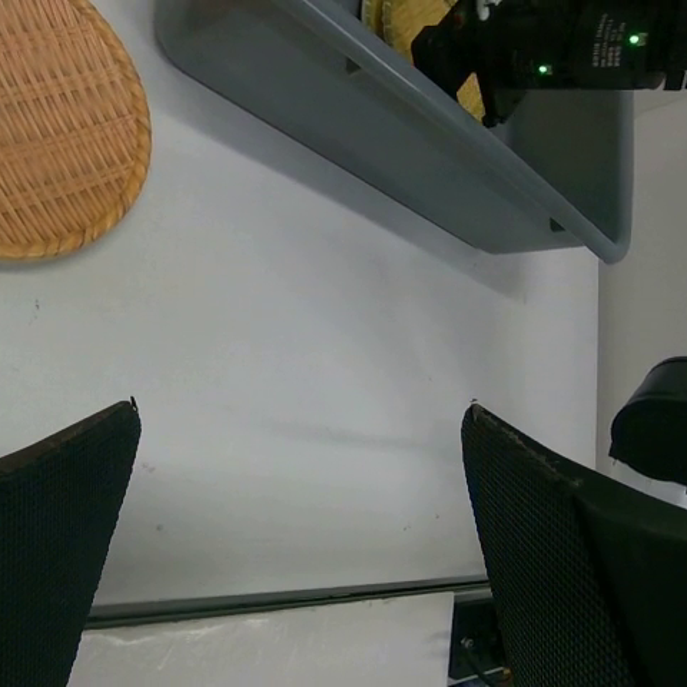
1. What's the sideways correction so the jaws line up with the tan plate at pixel column 6, row 142 (mm)?
Left: 167 mm.
2. How far forward is the tan plate at pixel column 6, row 142, measured from the fingertips along where the gripper points (mm)?
197 mm.
